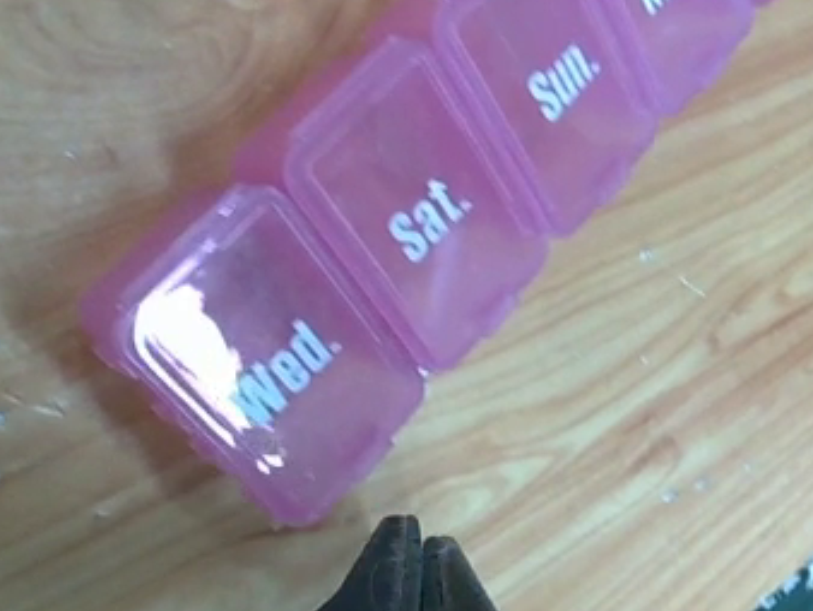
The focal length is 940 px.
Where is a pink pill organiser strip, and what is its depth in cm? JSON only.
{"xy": [282, 316], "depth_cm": 11.8}
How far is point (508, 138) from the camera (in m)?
0.13
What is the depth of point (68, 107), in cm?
11.7
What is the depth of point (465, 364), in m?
0.16
